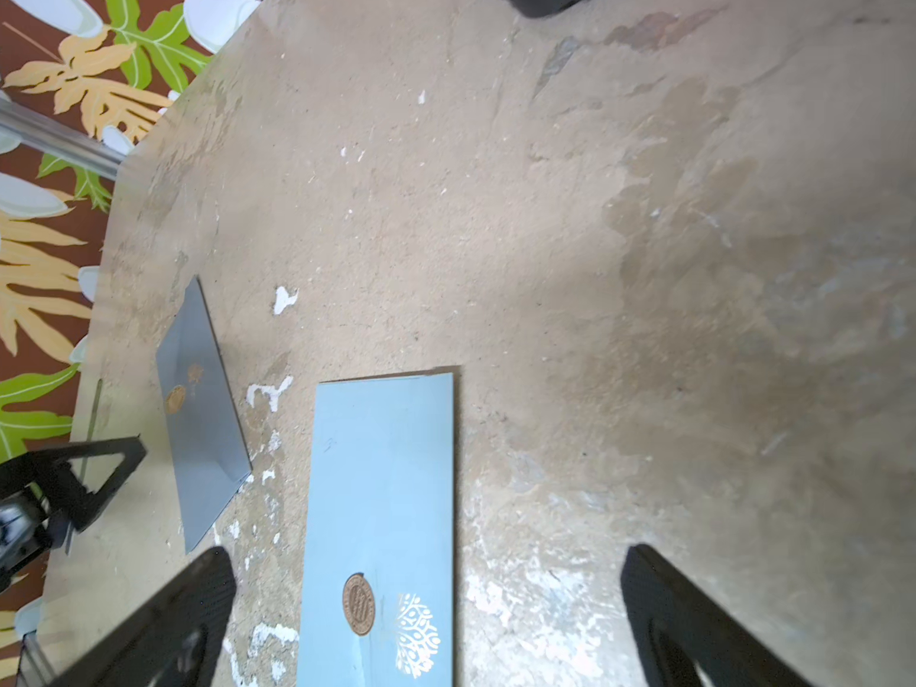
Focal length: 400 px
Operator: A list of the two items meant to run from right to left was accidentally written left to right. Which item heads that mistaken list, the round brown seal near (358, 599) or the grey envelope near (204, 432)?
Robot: The grey envelope.
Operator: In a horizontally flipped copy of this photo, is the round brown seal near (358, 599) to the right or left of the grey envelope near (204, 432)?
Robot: Left.
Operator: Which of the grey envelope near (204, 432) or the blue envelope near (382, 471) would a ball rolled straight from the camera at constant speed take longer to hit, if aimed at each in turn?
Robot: The grey envelope.
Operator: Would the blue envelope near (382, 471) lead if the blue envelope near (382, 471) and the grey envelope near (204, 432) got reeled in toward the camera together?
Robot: Yes.
